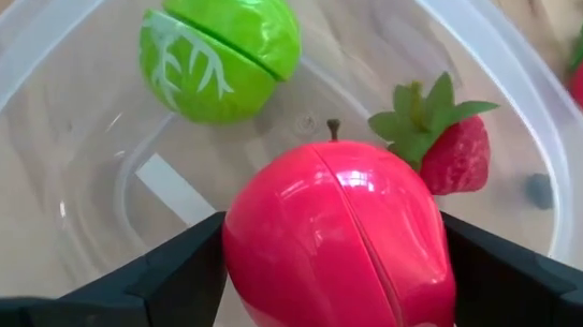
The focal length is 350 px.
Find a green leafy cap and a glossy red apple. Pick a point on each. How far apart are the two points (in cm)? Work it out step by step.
Green leafy cap: pixel (410, 127), depth ≈ 12.8 cm
Glossy red apple: pixel (336, 241), depth ≈ 7.2 cm
Gap in the image plane ≈ 4.5 cm
Depth gap = 12.8 - 7.2 = 5.6 cm
Straight-line distance = sqrt(gap in the image plane^2 + depth gap^2) = sqrt(4.5^2 + 5.6^2) = 7.2 cm
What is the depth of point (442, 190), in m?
0.122
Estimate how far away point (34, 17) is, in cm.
14.1
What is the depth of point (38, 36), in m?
0.141
